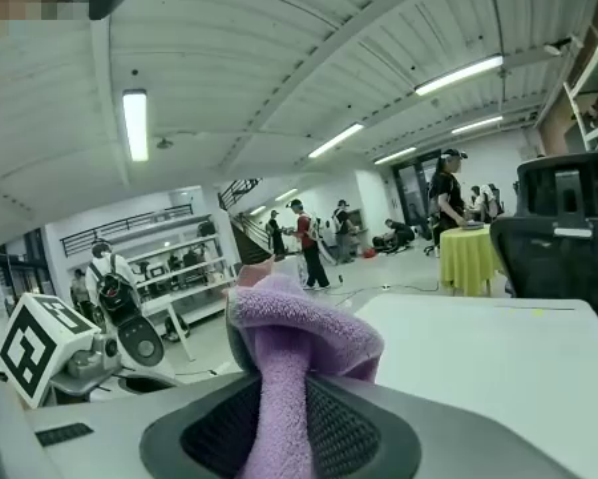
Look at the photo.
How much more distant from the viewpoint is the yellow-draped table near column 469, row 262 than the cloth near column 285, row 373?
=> Something like 139 centimeters.
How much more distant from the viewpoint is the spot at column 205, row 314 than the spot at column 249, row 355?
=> Something like 296 centimeters.
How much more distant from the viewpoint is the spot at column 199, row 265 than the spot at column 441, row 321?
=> Something like 273 centimeters.
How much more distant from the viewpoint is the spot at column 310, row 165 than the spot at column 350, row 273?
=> Something like 97 centimeters.
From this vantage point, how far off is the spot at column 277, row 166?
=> 451 centimeters, roughly.
